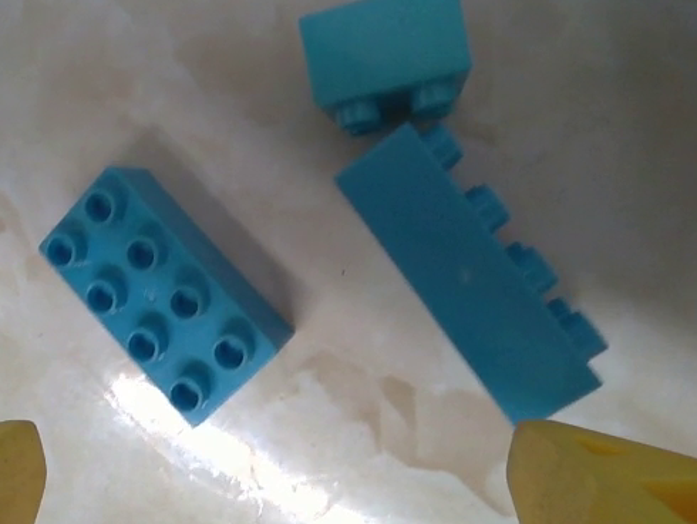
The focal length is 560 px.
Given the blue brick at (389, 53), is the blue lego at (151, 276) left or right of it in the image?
left

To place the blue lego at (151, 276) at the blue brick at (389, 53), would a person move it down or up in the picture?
up

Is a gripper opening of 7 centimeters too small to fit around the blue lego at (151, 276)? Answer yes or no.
no

